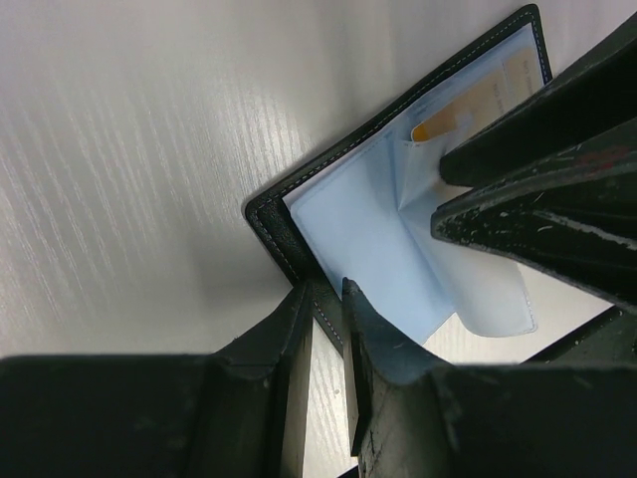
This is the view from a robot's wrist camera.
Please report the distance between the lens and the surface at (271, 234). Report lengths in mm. 139mm
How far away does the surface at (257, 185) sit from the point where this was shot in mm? 134mm
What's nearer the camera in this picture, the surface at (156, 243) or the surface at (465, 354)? the surface at (156, 243)
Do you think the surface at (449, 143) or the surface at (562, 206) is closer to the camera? the surface at (562, 206)
